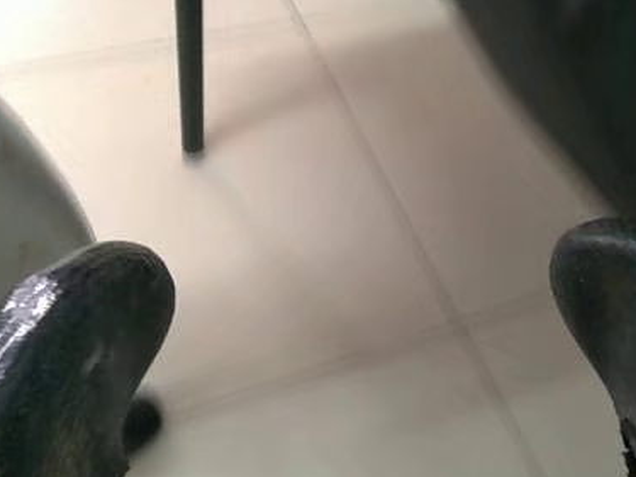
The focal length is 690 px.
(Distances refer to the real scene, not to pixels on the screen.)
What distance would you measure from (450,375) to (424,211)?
20.9 centimetres

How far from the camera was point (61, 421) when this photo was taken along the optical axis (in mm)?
69

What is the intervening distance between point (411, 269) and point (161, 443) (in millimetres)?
353

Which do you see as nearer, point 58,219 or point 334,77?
point 58,219

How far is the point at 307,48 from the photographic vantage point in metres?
0.994

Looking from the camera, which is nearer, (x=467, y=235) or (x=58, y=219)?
(x=58, y=219)

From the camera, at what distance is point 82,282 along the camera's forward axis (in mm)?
78

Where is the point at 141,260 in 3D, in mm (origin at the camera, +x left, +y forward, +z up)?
(23, 90, -3)

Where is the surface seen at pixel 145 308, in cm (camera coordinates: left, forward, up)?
(2.3, 9.0, -0.9)

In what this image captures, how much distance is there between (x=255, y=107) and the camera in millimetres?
913

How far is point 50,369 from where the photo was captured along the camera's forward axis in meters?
0.068

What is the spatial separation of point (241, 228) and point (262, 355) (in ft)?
0.505

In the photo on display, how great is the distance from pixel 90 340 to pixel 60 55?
0.894 m

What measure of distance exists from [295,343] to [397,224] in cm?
20.1

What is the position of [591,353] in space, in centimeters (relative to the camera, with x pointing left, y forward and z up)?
(-3.7, 9.6, -1.6)

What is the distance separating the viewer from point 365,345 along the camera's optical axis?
0.811 metres

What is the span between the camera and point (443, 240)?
875 millimetres

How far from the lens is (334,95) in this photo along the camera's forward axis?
95.4 cm

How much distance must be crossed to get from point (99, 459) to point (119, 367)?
0.41 inches

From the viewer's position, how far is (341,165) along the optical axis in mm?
895
